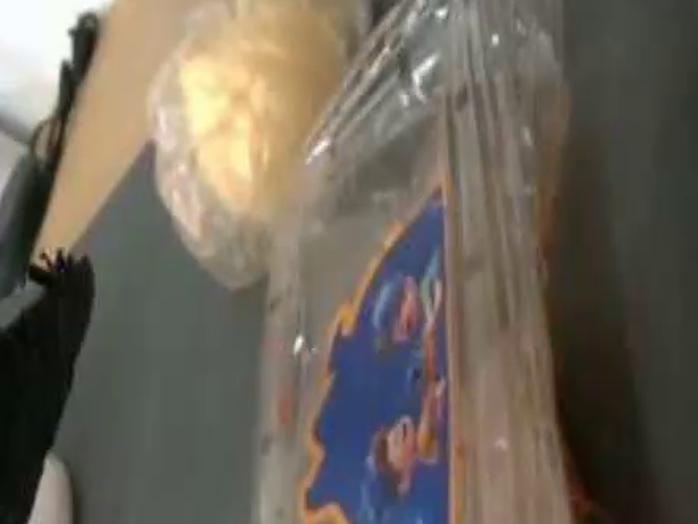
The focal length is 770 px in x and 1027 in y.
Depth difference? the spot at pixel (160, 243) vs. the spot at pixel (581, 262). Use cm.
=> about 25.0 cm
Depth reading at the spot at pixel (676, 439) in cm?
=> about 15.4 cm
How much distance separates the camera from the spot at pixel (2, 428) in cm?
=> about 9.6 cm
